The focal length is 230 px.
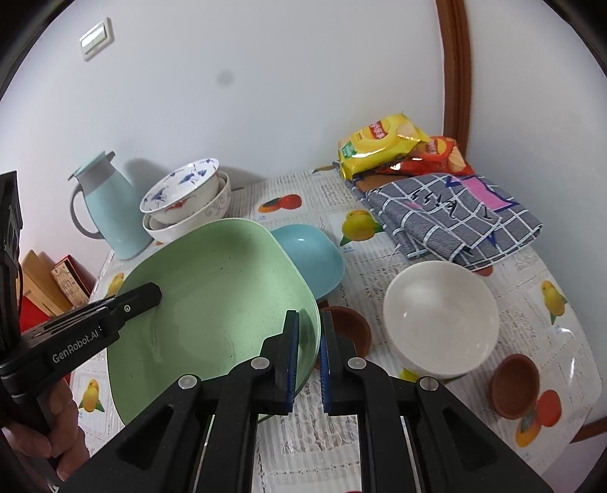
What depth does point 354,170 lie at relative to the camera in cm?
41.1

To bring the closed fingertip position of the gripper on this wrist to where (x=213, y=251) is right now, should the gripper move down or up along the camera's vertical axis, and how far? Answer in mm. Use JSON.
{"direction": "up", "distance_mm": 42}

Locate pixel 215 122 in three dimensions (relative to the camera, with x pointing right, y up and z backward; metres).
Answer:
(-0.197, 0.288, -0.406)

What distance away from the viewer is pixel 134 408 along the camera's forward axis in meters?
0.10

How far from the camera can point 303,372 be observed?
0.10 m

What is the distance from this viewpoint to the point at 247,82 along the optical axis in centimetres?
36.3

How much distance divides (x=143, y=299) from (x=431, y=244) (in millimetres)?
288

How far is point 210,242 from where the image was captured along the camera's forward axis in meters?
0.17

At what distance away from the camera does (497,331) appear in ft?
0.51

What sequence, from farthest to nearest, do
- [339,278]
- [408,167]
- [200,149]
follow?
1. [200,149]
2. [408,167]
3. [339,278]

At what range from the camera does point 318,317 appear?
104mm

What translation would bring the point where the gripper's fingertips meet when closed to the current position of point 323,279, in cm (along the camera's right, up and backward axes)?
(1.8, 1.0, -16.3)

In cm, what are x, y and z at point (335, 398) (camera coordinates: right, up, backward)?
(0.9, -4.4, -6.4)

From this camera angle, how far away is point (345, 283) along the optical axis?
289 mm

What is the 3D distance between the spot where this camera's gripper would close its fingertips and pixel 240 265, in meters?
0.07

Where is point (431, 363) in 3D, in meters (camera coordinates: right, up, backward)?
(0.110, -0.094, -0.174)

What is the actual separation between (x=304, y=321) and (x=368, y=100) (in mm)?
523

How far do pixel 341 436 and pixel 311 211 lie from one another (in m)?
0.34

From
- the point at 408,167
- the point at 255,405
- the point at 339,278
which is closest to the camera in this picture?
the point at 255,405

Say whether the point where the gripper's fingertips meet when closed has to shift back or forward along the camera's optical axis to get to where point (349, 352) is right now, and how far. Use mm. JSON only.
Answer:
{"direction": "back", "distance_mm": 45}

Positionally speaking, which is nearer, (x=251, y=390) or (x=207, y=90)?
(x=251, y=390)

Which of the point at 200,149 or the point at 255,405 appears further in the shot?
the point at 200,149

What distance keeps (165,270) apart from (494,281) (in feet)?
1.24

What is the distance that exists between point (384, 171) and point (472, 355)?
0.37 metres

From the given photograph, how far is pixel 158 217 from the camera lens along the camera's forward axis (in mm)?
345

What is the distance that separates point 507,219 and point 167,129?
26.46 inches

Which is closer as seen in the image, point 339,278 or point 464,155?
point 339,278
